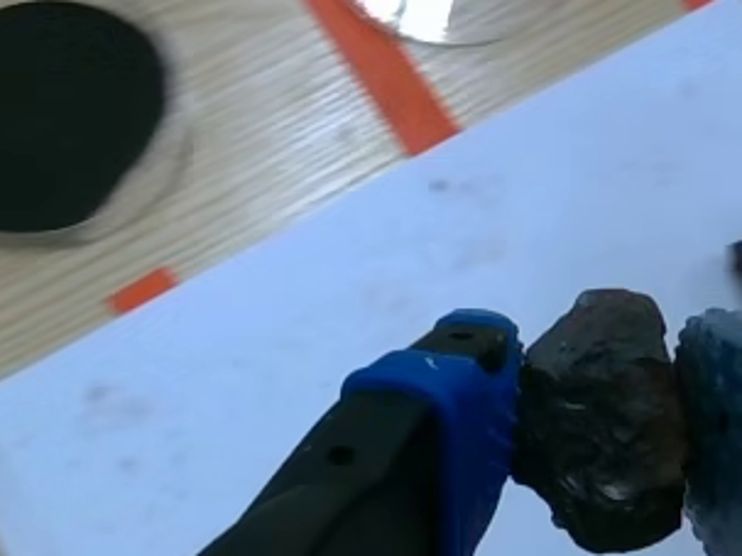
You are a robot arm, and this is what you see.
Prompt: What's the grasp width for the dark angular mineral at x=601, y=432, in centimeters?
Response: 2

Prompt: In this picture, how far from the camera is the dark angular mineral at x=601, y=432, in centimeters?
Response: 13

